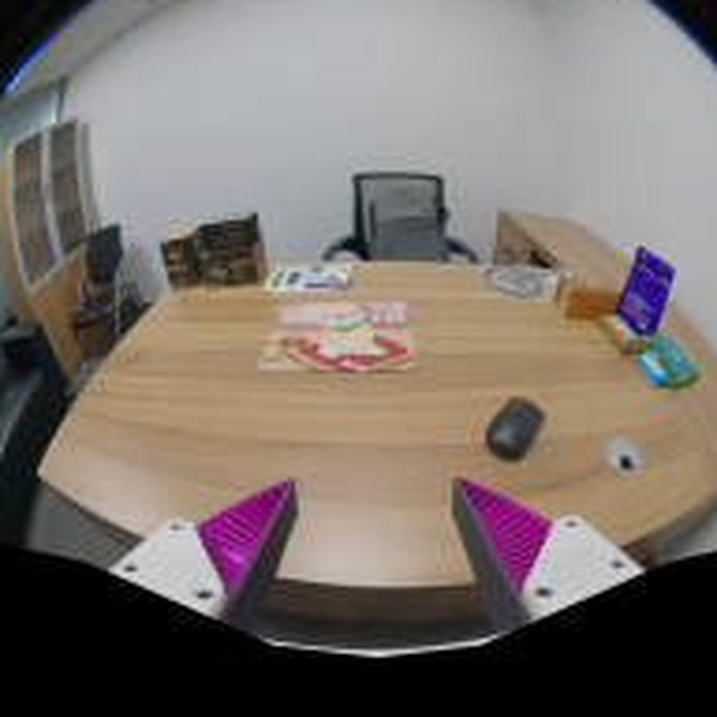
Operator: Figure out whether the office chair @ (408, 218) or the purple box @ (647, 285) is nearer the camera. Answer in a sentence.
Robot: Of the purple box @ (647, 285) and the office chair @ (408, 218), the camera is closer to the purple box.
Operator: i need the depth for the computer mouse @ (513, 427)
Answer in a sentence.
Robot: From the viewpoint of this photo, the computer mouse @ (513, 427) is 36.3 centimeters away.
Operator: How far is the worktop @ (222, 412) from the purple box @ (647, 285)? Answer in a sentence.
Robot: The purple box @ (647, 285) lies at a distance from the worktop @ (222, 412) of about 87.8 centimeters.
